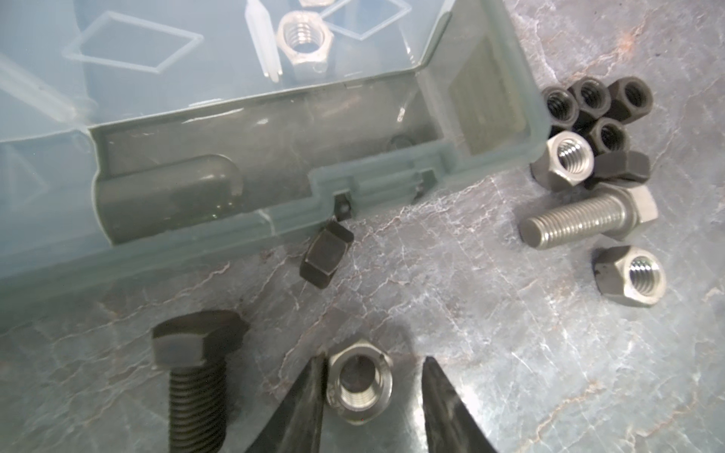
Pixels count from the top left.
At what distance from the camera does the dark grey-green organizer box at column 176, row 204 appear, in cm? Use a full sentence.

In this image, the depth of the dark grey-green organizer box at column 176, row 204 is roughly 10.0 cm.

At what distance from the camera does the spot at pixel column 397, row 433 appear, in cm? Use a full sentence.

In this image, the depth of the spot at pixel column 397, row 433 is roughly 9.9 cm.

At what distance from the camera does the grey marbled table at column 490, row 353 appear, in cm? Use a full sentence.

In this image, the depth of the grey marbled table at column 490, row 353 is roughly 11.0 cm.

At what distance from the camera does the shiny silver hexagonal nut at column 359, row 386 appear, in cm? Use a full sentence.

In this image, the depth of the shiny silver hexagonal nut at column 359, row 386 is roughly 9.9 cm.

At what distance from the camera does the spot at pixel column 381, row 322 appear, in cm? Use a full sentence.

In this image, the depth of the spot at pixel column 381, row 322 is roughly 10.5 cm.

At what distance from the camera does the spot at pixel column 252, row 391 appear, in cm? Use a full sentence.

In this image, the depth of the spot at pixel column 252, row 391 is roughly 9.4 cm.

